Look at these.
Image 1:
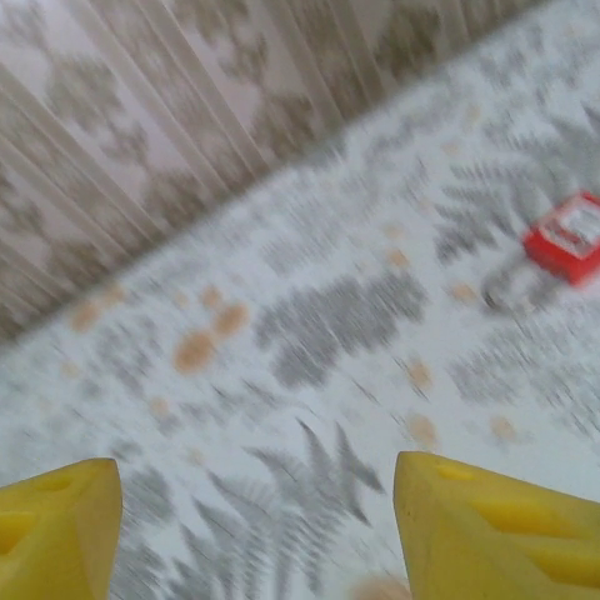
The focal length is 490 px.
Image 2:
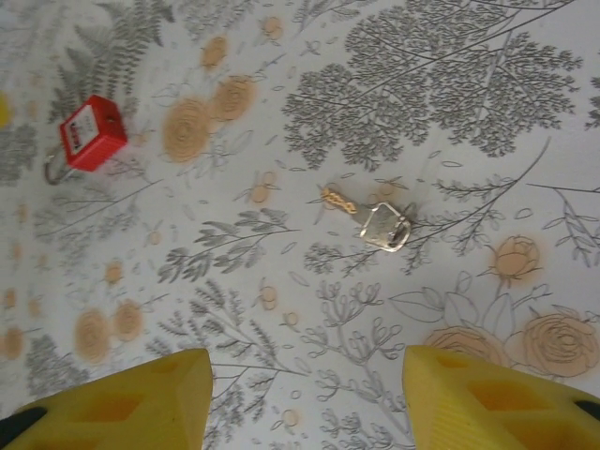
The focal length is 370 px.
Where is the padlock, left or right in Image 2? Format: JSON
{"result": "left"}

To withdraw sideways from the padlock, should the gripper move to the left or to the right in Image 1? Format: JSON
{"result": "left"}

